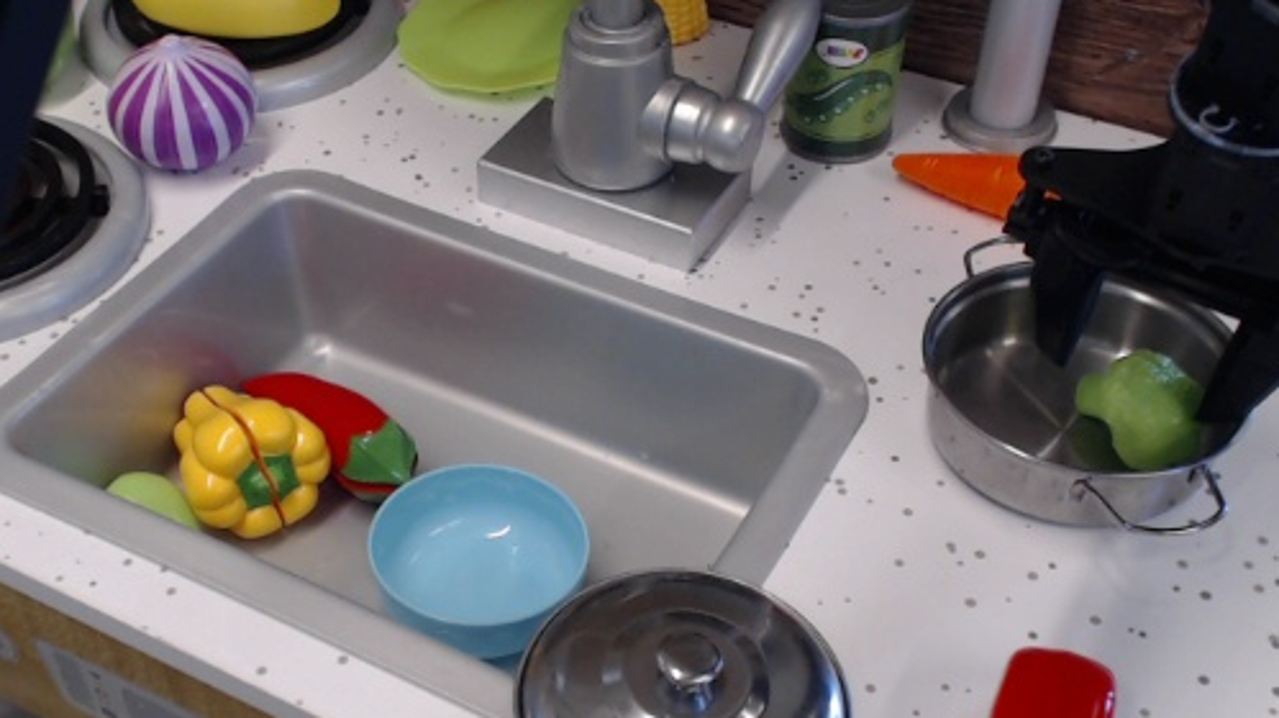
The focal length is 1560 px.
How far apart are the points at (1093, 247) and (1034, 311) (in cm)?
3.0
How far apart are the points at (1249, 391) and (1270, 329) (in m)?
0.03
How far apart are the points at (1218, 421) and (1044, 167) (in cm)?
9.6
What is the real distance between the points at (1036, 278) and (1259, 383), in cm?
6.9
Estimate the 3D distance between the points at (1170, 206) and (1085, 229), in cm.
3.4
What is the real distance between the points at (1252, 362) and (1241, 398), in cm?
1.7
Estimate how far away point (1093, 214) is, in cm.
45.0
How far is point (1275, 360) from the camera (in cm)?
43.4
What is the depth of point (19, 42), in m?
0.14
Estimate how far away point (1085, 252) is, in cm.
44.7
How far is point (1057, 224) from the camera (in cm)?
44.9
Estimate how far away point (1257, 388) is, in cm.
44.6
